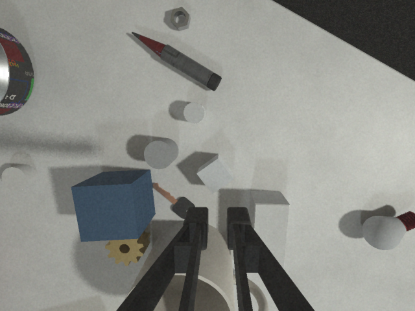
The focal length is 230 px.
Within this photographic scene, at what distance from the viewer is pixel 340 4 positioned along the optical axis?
644 mm

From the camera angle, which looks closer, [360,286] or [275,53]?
[275,53]

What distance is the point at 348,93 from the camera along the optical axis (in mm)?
218

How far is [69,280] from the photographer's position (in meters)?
0.28

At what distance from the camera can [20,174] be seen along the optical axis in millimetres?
243

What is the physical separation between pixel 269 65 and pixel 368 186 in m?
0.17

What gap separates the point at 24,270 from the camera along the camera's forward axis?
28.0 centimetres

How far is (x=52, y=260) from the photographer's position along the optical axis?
276mm

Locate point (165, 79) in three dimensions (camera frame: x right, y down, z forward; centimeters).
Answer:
(-4.2, -7.6, 22.9)

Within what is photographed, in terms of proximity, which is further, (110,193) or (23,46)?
(23,46)

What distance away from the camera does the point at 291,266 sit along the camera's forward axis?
0.26 m

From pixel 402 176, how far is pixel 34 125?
39.4cm

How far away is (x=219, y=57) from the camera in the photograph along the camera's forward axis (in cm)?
22.2

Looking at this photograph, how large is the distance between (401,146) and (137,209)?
27.5cm

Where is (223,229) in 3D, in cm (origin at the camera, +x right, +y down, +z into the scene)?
(1.9, 8.3, 25.4)

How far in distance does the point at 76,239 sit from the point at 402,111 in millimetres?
379

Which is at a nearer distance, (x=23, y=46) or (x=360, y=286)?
(x=23, y=46)
